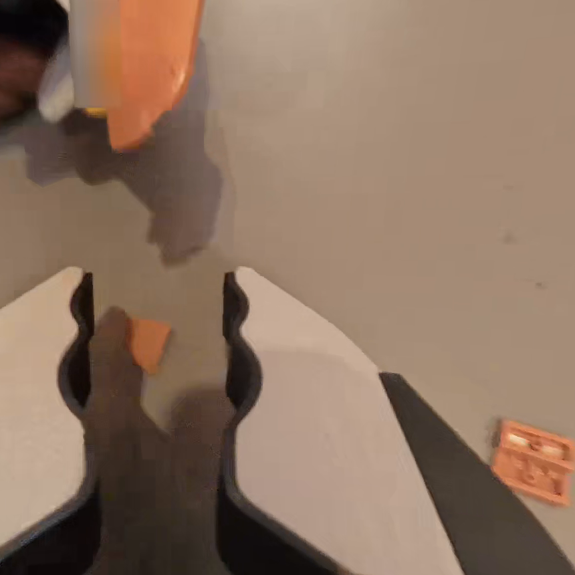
Distance of pixel (170, 198) from camera < 300 mm? Return a boolean.
Answer:
True
depth from camera for pixel (132, 317)
Tell me briefly.
Answer:
177 mm.
How far away from the viewer does the bench located at (421, 159) sit? Answer in a sentence.
Answer:
The bench located at (421, 159) sits about 197 mm away.
Tell me the distance from the viewpoint to pixel (152, 463). Tell me briefly.
Answer:
Looks like 156 mm.
Are the camera and pixel (23, 471) more than 160 mm apart? Return a boolean.
Answer:
False
How far are pixel (207, 208) and the bench located at (421, 159) from each other? Tell me briefly.
Answer:
Somewhere around 72 mm.
